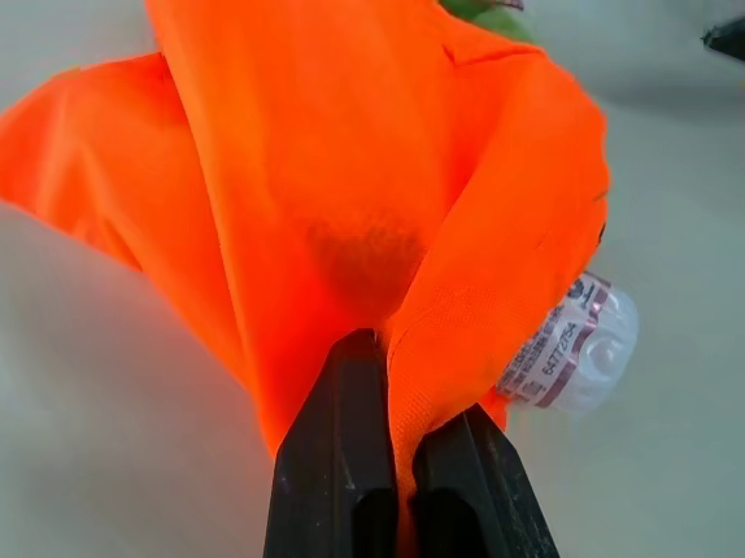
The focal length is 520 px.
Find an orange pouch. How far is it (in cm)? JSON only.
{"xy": [343, 166], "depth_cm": 10.9}
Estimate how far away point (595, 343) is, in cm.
9.7
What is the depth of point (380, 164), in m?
0.109
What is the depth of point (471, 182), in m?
0.091
